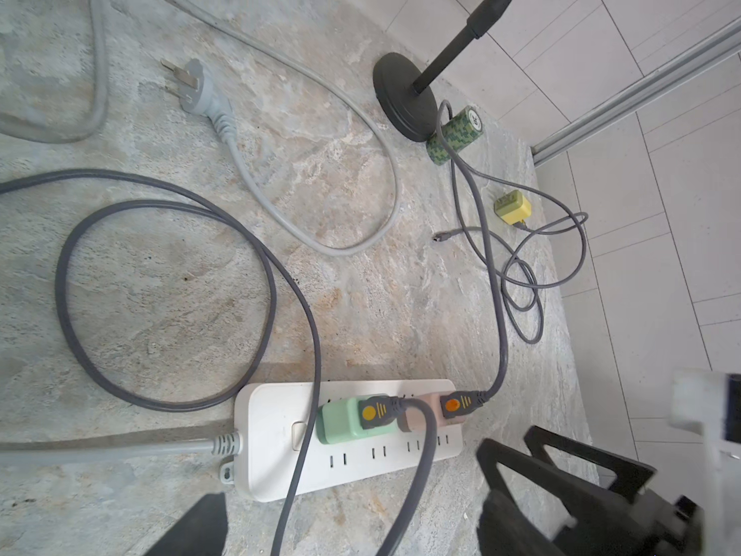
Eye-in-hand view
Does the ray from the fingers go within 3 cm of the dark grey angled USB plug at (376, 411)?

no

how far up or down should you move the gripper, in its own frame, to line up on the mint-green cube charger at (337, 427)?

7.9 cm down

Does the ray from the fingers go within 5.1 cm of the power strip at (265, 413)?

no

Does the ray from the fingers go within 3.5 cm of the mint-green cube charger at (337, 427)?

no

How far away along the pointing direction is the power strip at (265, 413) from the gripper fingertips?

11.3 cm

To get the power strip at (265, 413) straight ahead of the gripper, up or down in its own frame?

down

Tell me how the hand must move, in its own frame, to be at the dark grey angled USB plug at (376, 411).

1.6 cm to the right, 6.6 cm down, 10.8 cm forward

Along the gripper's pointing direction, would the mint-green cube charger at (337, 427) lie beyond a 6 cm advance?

yes

